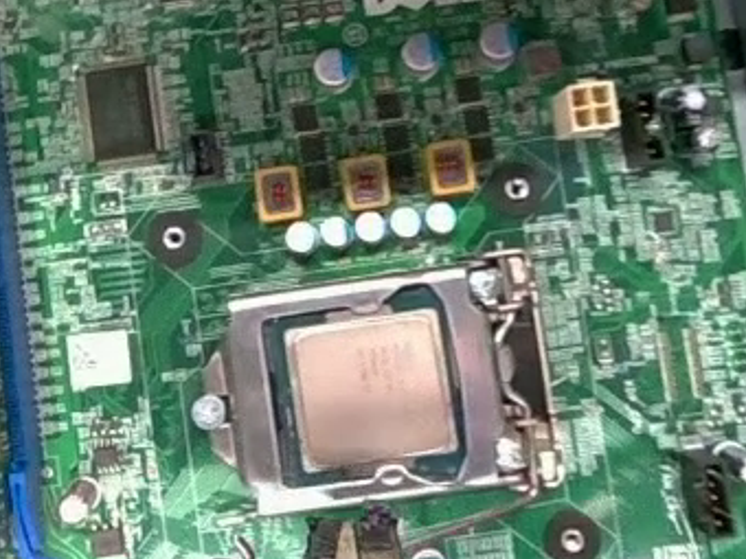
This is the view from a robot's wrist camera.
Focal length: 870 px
Does the width of the cpu exceed 0.5 inches?
Yes
I want to know how far the cpu is from the camera. No need to be exact.
Approximately 7 inches
